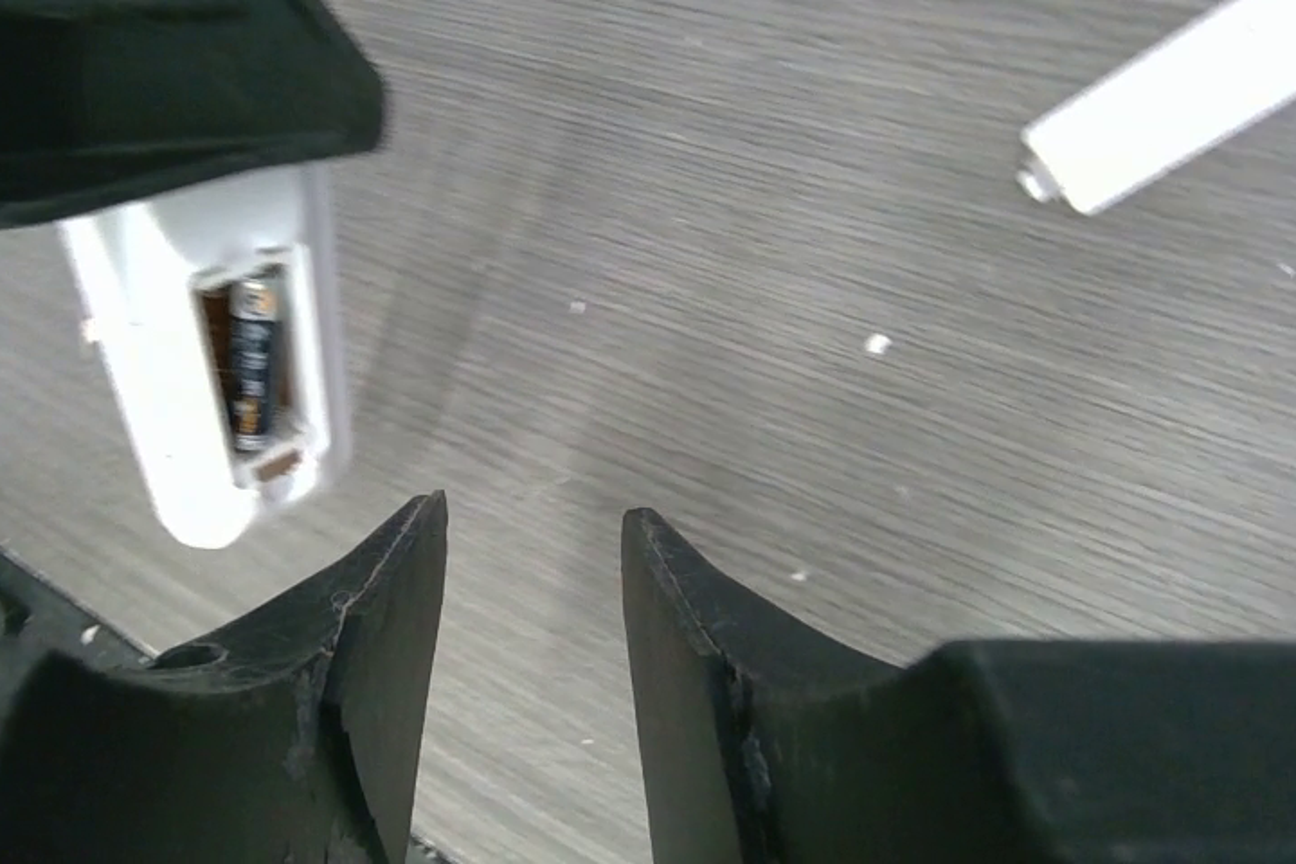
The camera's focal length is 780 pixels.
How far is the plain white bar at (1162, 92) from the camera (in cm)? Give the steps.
True size ≈ 2.6 cm
Edges: (1141, 55), (1197, 153)
Size in the image = √((1197 − 1141)² + (153 − 55)²) = 113 px
Distance = focal length × true size ÷ size in the image = 780 × 2.6 ÷ 113 = 17.9 cm
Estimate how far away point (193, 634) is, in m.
0.278
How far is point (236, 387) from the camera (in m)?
0.163
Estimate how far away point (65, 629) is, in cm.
30.1
